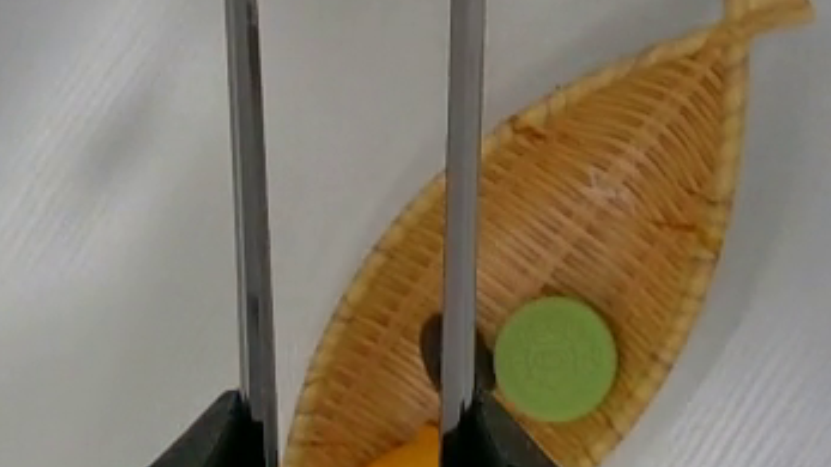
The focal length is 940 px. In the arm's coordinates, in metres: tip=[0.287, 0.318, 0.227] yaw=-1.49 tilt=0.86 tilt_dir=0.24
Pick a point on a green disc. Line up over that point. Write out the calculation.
Green disc: at (554, 353)
Going straight down, the gripper lands at: (458, 318)
Gap right in the picture ≈ 0.034 m
Gap up in the picture ≈ -0.011 m
Picture right, in the arm's axes = (cos(yaw), sin(yaw)) = (cos(-1.49), sin(-1.49)) = (0.081, -0.997)
Picture up, in the arm's axes = (-sin(yaw), cos(yaw)) = (0.997, 0.081)
Move = gap right * picture right + gap up * picture up = 0.034 * (0.081, -0.997) + (-0.011) * (0.997, 0.081) = (-0.008, -0.035) m
Goal = tip + move = (0.287, 0.318) + (-0.008, -0.035) = (0.279, 0.283) m
Length of the move = sqrt((-0.008)^2 + (-0.035)^2) = 0.036 m
Lined up to begin with (within 0.02 m)? 0.036 >= 0.02, so no
